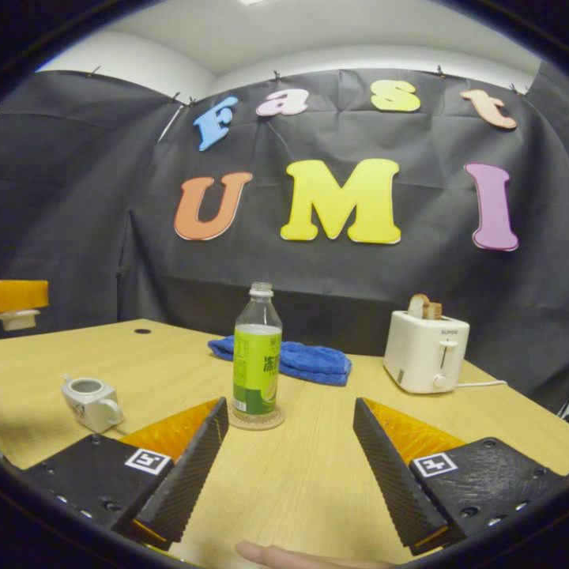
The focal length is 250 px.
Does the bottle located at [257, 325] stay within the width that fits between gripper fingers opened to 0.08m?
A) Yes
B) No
A)
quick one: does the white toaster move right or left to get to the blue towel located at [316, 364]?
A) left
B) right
A)
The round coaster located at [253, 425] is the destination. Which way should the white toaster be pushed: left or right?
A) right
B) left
B)
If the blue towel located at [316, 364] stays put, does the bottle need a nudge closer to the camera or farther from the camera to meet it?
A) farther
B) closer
A)
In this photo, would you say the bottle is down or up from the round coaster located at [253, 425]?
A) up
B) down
A)
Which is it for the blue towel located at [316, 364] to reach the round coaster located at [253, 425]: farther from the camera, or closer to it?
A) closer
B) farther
A)
